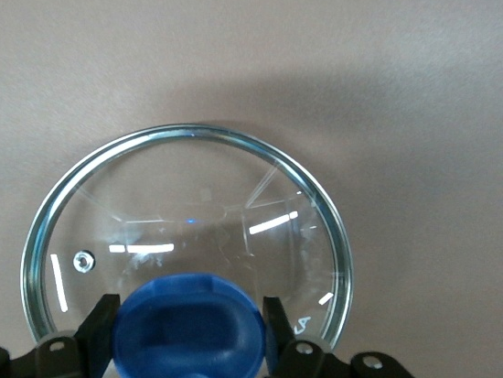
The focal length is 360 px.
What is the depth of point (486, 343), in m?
0.228
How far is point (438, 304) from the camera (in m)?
0.221
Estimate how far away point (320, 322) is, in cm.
20.1
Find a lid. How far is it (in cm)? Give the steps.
Location: (170, 199)
Edges: (30, 230), (346, 237)
Size in the image = sqrt((346 - 30)^2 + (237 - 230)^2) = 316 px
Actual size ≈ 16.3 cm
Distance from the camera = focal length * actual size / size in the image = 360 * 16.3 / 316 = 18.6 cm
